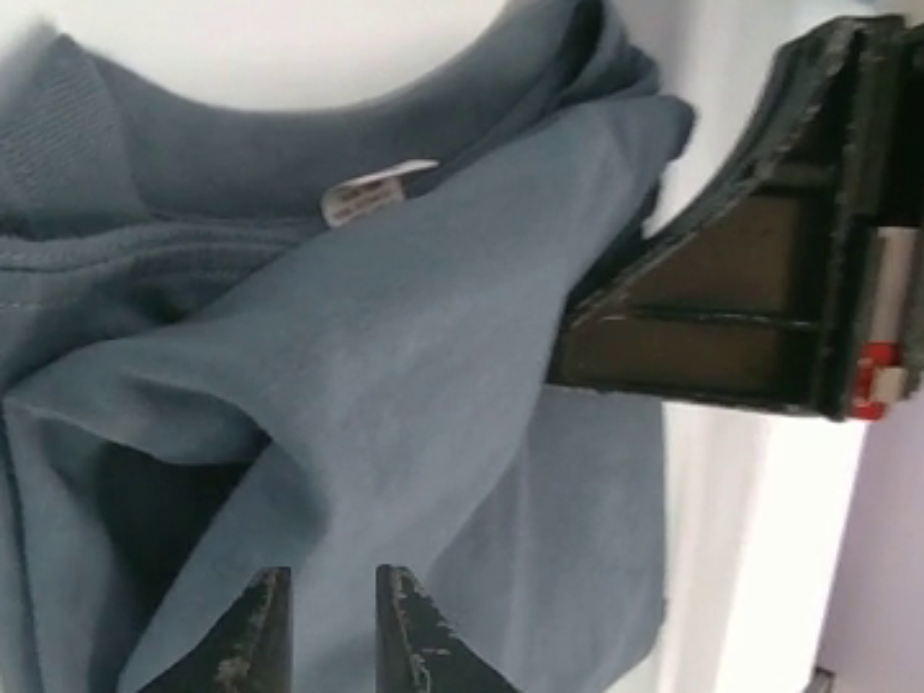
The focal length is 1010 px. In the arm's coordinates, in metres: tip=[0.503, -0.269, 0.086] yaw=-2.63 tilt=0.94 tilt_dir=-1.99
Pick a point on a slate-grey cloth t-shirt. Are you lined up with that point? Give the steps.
Slate-grey cloth t-shirt: at (196, 385)
Where the gripper would land if it went straight down: (96, 490)
Error right in the picture ≈ 0.004 m
Error up in the picture ≈ 0.024 m
Picture right, in the arm's axes = (cos(yaw), sin(yaw)) = (cos(-2.63), sin(-2.63)) = (-0.872, -0.490)
Picture up, in the arm's axes = (-sin(yaw), cos(yaw)) = (0.490, -0.872)
Move = error right * picture right + error up * picture up = 0.004 * (-0.872, -0.490) + 0.024 * (0.490, -0.872) = (0.008, -0.023) m
Target = tip + move = (0.503, -0.269) + (0.008, -0.023) = (0.511, -0.292) m
Length of the move = sqrt(0.008^2 + (-0.023)^2) = 0.024 m
Lined up (within 0.02 m)? 0.024 >= 0.02, so no
